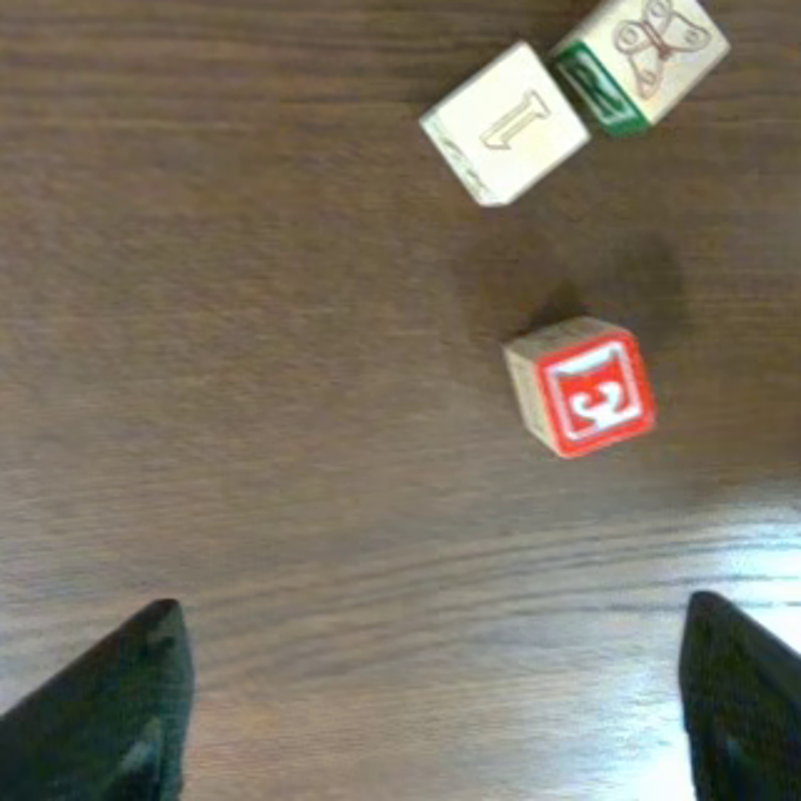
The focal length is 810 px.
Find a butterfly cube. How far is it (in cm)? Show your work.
Position in the image: (642, 51)
Edges: (600, 7), (681, 96)
Size in the image = sqrt((681 - 600)^2 + (96 - 7)^2) = 120 px
Actual size: about 3.2 cm
Depth = focal length * actual size / size in the image = 810 * 3.2 / 120 = 21.6 cm
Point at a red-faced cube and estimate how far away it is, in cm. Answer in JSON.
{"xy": [575, 363], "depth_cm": 22.4}
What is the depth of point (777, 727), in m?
0.07
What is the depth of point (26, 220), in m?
0.22
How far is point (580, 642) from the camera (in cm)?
27.3
